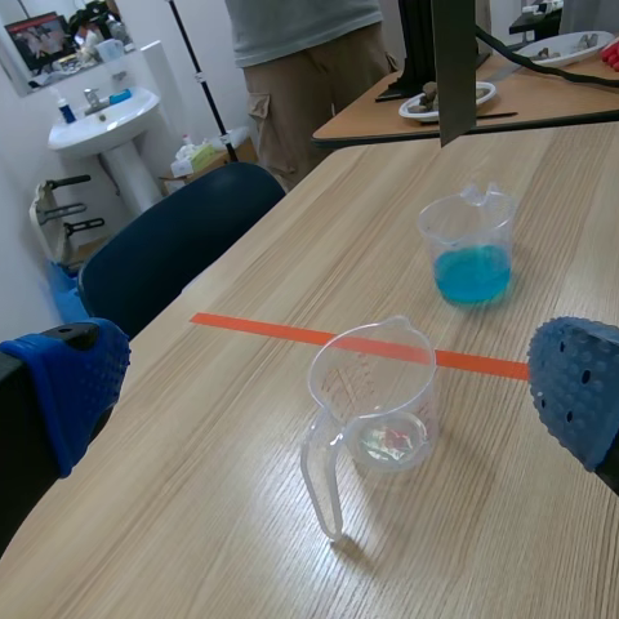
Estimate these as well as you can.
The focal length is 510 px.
Input: Poking the plate located at [427, 116] so it moves toward the image's vertical centre line: left or right side?
Output: Right.
Input: Would shoving the strip leftward bring it closer to the middle of the picture?
Output: Yes.
